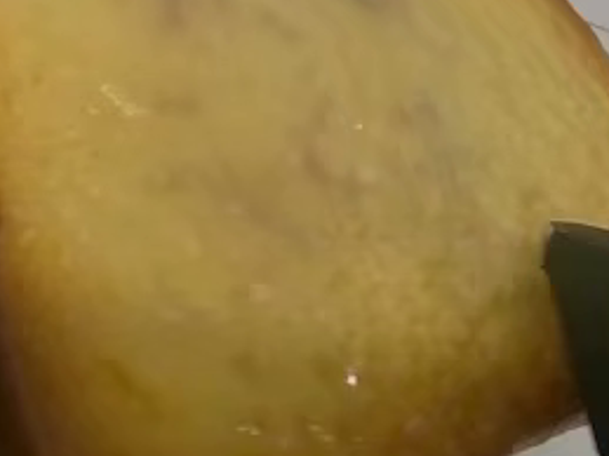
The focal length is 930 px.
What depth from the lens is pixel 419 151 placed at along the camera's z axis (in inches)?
4.21

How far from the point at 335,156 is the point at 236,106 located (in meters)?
0.01

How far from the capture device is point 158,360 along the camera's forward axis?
0.260 ft

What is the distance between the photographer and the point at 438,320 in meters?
0.10

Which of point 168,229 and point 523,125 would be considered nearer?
point 168,229

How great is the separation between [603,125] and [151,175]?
0.226 feet

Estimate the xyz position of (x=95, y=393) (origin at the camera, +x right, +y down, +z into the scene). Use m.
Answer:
(-0.017, 0.014, 0.076)

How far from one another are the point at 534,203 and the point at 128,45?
2.01 inches

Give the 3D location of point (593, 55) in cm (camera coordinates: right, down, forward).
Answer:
(4.1, -2.5, 13.8)

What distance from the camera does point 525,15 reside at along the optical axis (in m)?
0.14

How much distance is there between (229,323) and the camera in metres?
0.08

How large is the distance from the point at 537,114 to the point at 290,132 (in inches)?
1.58

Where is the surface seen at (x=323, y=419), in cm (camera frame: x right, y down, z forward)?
(0.1, 1.7, 8.5)

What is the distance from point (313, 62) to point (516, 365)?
3.9 centimetres

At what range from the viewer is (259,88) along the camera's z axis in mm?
99

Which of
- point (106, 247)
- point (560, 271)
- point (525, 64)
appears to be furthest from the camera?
point (525, 64)

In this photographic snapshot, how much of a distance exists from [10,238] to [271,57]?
3.8 centimetres

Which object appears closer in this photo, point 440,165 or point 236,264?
point 236,264

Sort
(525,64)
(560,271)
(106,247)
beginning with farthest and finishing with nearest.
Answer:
(525,64) → (560,271) → (106,247)

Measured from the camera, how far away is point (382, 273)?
9.6 centimetres

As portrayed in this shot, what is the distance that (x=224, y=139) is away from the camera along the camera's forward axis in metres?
0.09

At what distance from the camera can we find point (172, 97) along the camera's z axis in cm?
9.2
